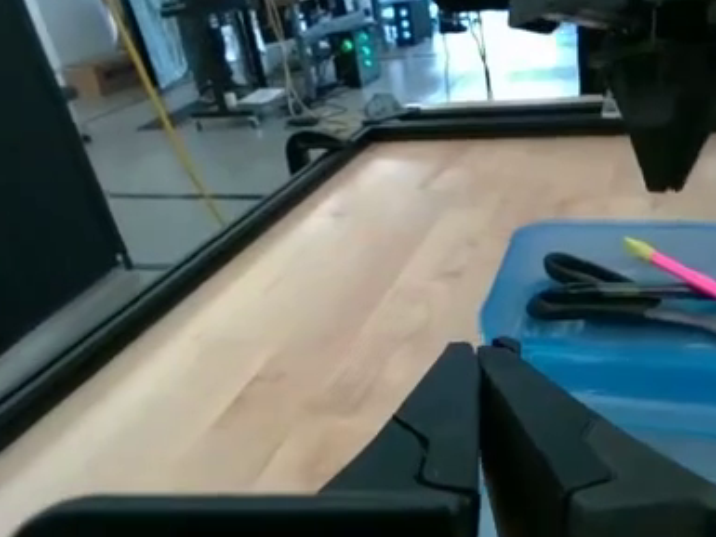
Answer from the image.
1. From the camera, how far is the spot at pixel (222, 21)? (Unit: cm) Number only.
437.8
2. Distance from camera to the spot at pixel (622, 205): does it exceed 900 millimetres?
No
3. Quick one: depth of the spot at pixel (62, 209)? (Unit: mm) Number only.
2436
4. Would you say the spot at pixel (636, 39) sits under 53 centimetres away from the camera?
Yes
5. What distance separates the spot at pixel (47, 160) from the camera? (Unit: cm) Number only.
237.1
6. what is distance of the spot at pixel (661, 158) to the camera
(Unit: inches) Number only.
11.6
